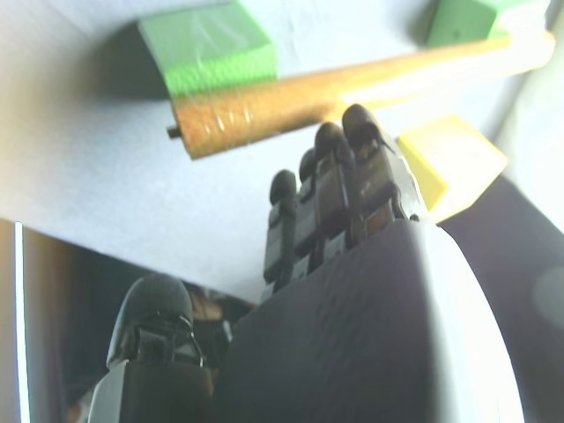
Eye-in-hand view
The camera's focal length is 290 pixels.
Please report the distance between the lens and pixel x=530, y=144. Measure in inches. Just the number.
17.8
Measure the straight-line distance from pixel x=104, y=55 to pixel x=382, y=49. Measure in inches. Just the number.
7.0
Tell me how far into the scene pixel x=104, y=55 sits, measured from the camera. Measure in inches. Just the number.
5.6
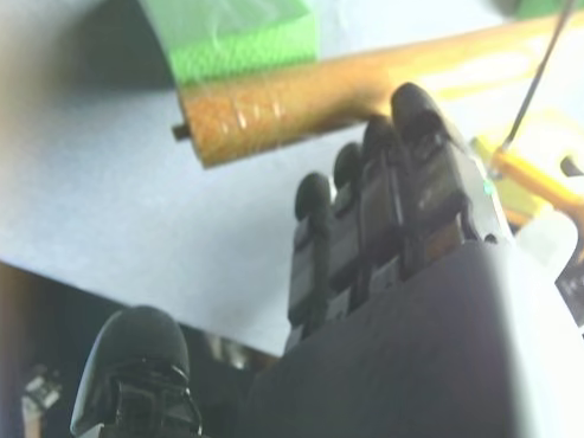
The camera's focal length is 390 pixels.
Please report the distance between the lens and pixel x=556, y=130. Measure in inches. Just the number.
13.2
Measure the straight-line distance from pixel x=65, y=110 to pixel x=556, y=130. Measure in inches. Just the number.
14.6
Tell me how far into the scene pixel x=344, y=11 sits, measured from the camera. Measure in inches. Just the number.
7.4
